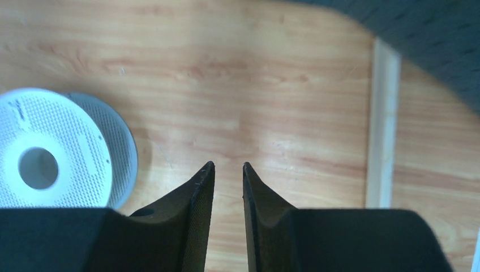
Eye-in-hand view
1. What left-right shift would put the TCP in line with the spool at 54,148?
left 22.3 cm
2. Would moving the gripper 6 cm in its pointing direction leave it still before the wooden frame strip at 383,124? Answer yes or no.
yes
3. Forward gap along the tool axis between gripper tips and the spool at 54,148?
9.9 cm
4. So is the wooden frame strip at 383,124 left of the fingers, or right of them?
right
